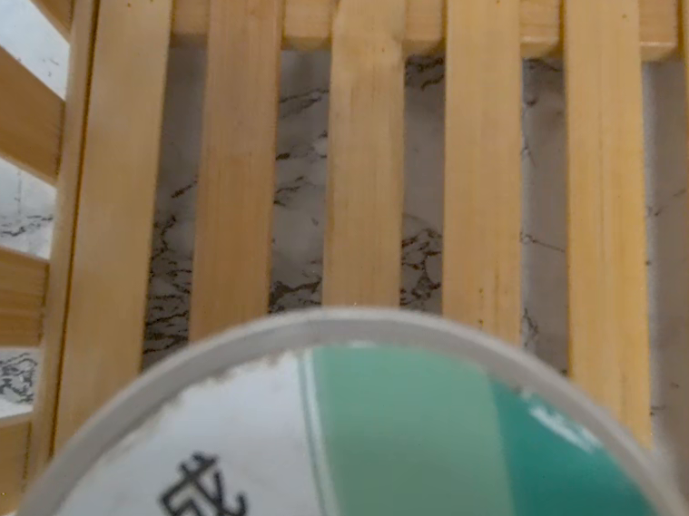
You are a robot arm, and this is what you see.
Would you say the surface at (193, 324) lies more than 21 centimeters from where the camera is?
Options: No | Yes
No
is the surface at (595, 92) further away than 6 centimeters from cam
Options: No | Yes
Yes
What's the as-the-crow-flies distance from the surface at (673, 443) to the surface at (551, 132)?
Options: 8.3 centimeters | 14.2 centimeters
8.3 centimeters
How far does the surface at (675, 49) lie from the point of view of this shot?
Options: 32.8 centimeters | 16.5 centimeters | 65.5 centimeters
16.5 centimeters
